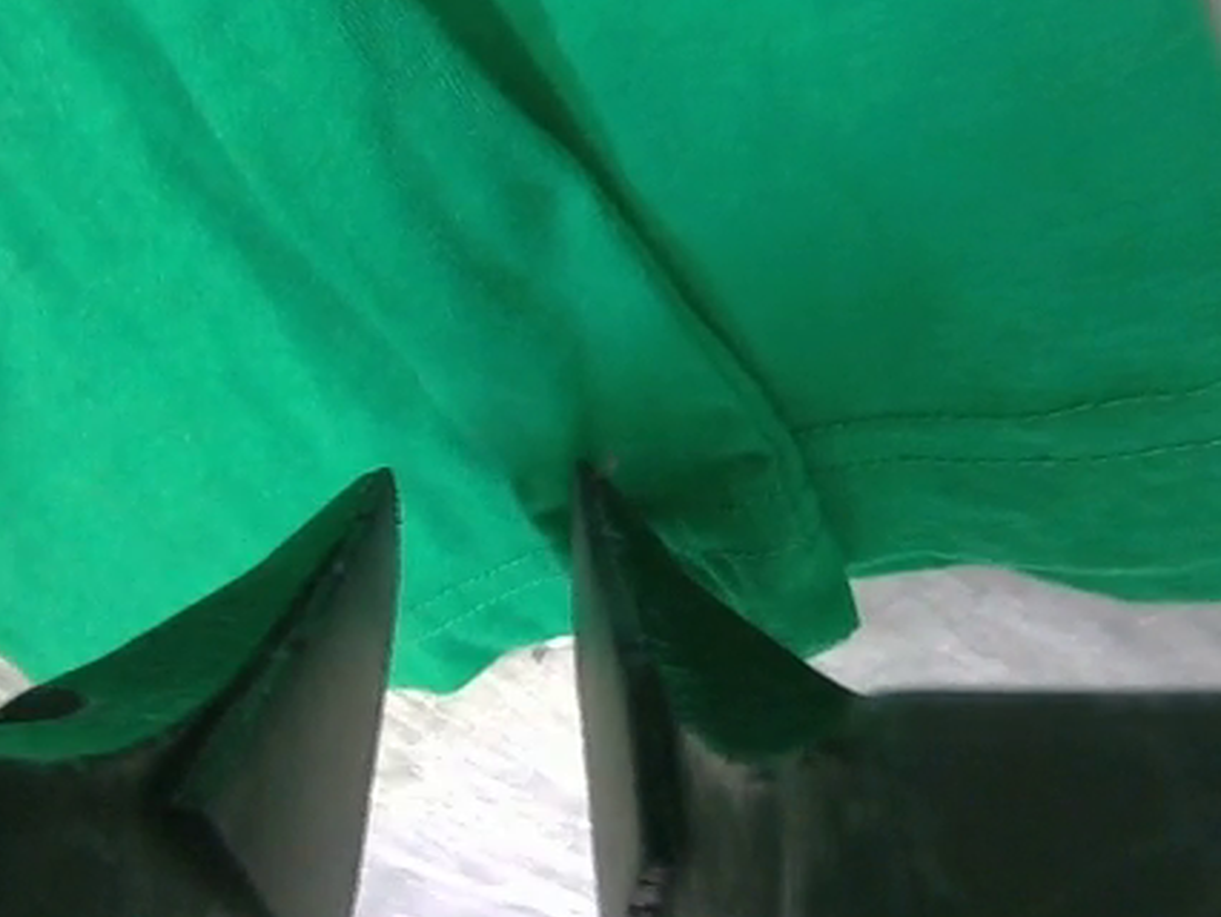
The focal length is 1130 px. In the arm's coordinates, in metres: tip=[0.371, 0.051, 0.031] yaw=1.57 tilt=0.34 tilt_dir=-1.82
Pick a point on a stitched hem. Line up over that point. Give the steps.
Stitched hem: pixel (528, 594)
Going straight down, the gripper lands at: (513, 429)
Offset right in the image ≈ 0.002 m
Offset up in the image ≈ -0.041 m
Image right, in the arm's axes = (cos(yaw), sin(yaw)) = (cos(1.57), sin(1.57)) = (0.001, 1.000)
Image up, in the arm's axes = (-sin(yaw), cos(yaw)) = (-1.000, 0.001)
Move = offset right × image right + offset up × image up = 0.002 × (0.001, 1.000) + (-0.041) × (-1.000, 0.001) = (0.041, 0.002) m
Target = tip + move = (0.371, 0.051) + (0.041, 0.002) = (0.412, 0.053) m
Distance to move = √(0.041² + 0.002²) = 0.041 m
Lined up to begin with (within 0.02 m)? 0.041 ≥ 0.02, so no
